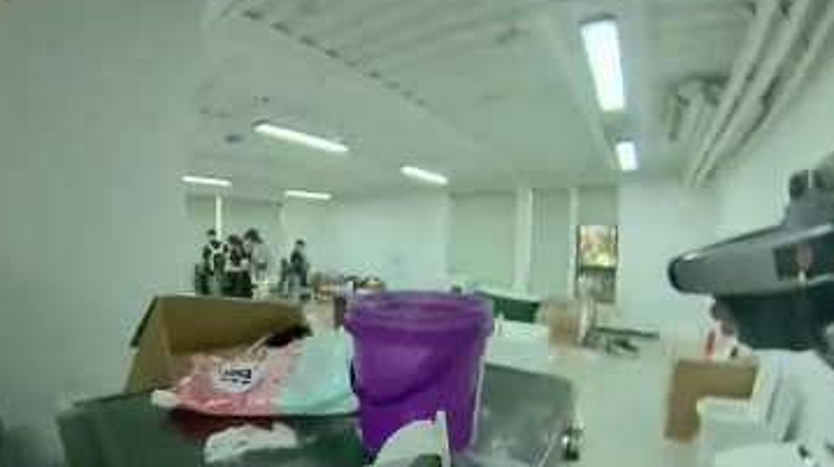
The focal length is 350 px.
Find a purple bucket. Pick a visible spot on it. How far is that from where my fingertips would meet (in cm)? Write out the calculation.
Where the fingertips would meet: at (455, 443), depth ≈ 11.0 cm
Purple bucket: at (421, 345), depth ≈ 31.8 cm
Ahead = object depth − fingertip depth = 31.8 − 11.0 = 20.8 cm
Right of the fingertips ≈ -1.7 cm
Down from the fingertips ≈ 0.4 cm
Total distance = √(ahead² + right² + down²) = √(20.8² + (-1.7)² + 0.4²) = 20.9 cm
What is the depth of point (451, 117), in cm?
374.1
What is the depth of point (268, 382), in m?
0.423
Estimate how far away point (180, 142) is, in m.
1.222
